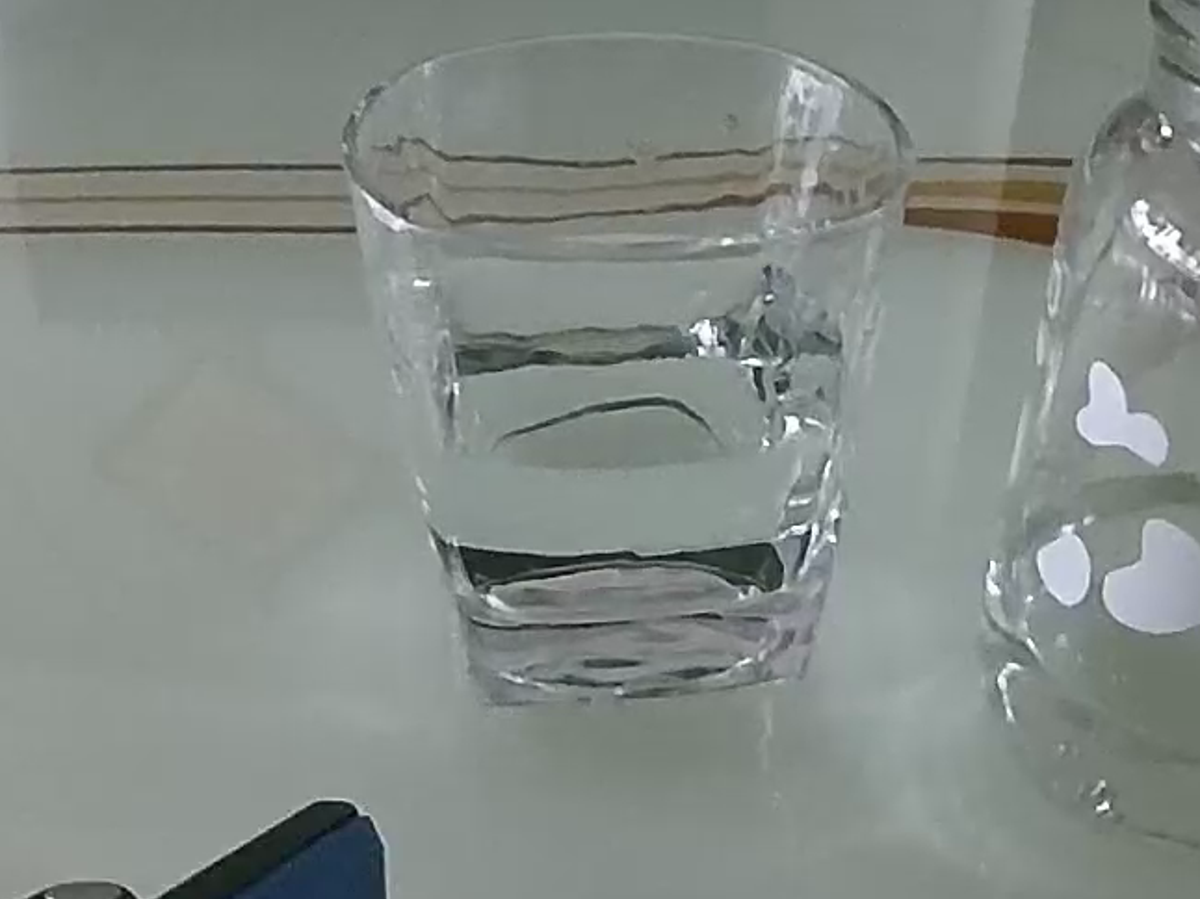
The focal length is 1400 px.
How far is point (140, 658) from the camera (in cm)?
21.5
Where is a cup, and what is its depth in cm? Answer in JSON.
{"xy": [604, 316], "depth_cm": 16.6}
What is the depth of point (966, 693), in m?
0.23
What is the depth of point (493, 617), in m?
0.20
